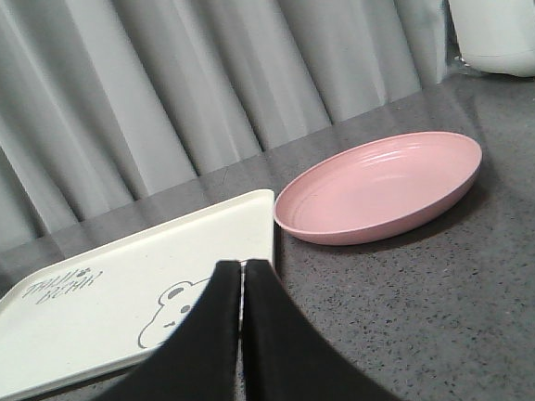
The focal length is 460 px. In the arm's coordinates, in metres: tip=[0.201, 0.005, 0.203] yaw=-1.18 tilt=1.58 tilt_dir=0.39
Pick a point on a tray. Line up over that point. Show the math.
Tray: pixel (86, 317)
Going straight down, the gripper lands: below the image
Error right in the image ≈ -0.232 m
Error up in the image ≈ 0.291 m
Image right, in the arm's axes = (cos(yaw), sin(yaw)) = (cos(-1.18), sin(-1.18)) = (0.381, -0.925)
Image up, in the arm's axes = (-sin(yaw), cos(yaw)) = (0.925, 0.381)
Move = error right · image right + error up · image up = -0.232 · (0.381, -0.925) + 0.291 · (0.925, 0.381) = (0.181, 0.325) m
Goal = tip + move = (0.201, 0.005) + (0.181, 0.325) = (0.382, 0.330) m
Distance to move = √(0.181² + 0.325²) = 0.372 m
Lined up before moving (within 0.02 m)? 0.372 ≥ 0.02, so no
